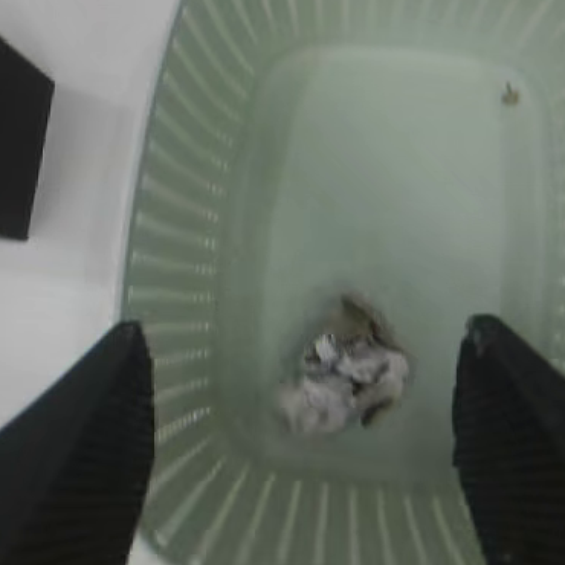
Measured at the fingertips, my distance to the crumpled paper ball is 17 cm.
